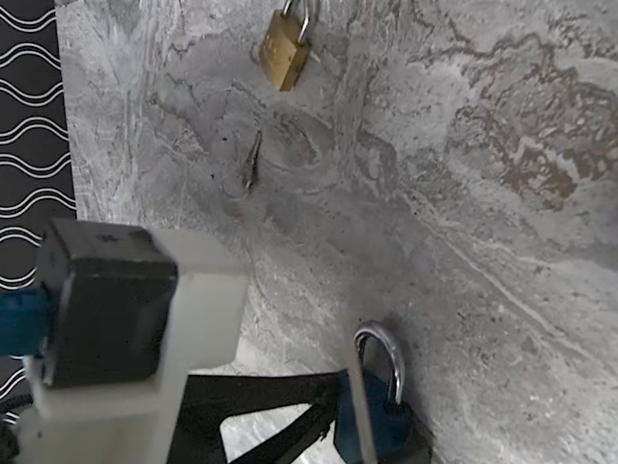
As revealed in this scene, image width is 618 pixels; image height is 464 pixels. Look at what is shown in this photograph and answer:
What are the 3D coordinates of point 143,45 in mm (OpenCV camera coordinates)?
(-119, -130, 429)

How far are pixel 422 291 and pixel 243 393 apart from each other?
0.266ft

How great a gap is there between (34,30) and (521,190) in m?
0.711

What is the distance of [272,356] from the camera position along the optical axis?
317 mm

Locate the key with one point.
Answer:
(372, 461)

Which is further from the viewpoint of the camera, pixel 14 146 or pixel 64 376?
pixel 14 146

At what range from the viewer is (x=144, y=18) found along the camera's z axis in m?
0.422

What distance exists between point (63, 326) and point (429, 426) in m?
0.139

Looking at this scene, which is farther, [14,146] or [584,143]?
[14,146]

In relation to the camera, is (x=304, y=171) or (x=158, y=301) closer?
(x=158, y=301)

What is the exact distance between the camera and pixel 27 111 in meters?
0.721

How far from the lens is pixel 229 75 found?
1.044 feet

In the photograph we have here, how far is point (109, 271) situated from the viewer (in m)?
0.128

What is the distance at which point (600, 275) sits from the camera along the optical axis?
142mm

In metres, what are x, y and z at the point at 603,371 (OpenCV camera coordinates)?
(0.082, 0.036, 0.145)

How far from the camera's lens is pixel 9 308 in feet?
0.420

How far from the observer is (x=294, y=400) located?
236mm

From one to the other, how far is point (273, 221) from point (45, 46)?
56.0 centimetres
